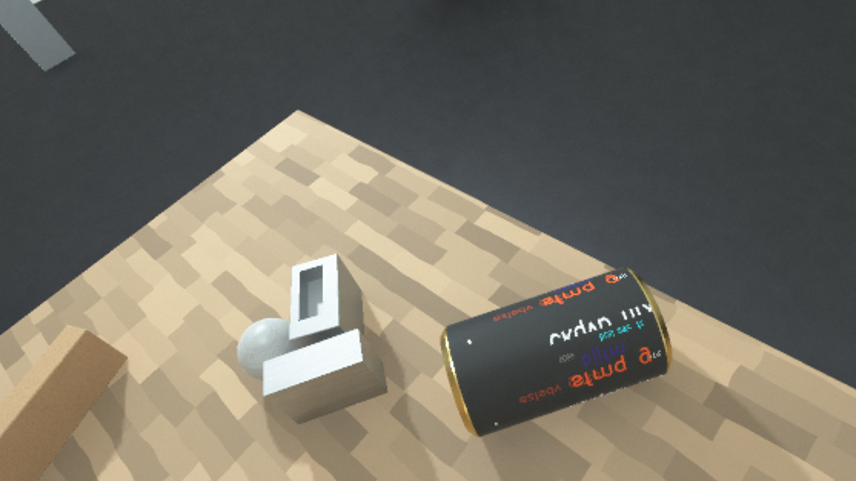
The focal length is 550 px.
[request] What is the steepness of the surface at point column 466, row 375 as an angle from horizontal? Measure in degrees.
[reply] 24 deg
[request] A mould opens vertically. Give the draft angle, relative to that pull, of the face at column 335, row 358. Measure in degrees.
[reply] 90 deg
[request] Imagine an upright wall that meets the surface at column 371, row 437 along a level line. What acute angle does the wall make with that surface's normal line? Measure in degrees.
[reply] 0 deg
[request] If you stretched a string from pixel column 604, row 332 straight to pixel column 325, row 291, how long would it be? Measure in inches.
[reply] 7.4 inches
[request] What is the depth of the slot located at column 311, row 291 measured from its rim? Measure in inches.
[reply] 0.5 inches
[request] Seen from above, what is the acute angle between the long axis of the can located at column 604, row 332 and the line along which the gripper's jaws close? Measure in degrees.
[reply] 15 deg
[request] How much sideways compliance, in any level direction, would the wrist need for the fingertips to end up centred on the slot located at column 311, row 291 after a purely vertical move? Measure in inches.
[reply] 8.6 inches
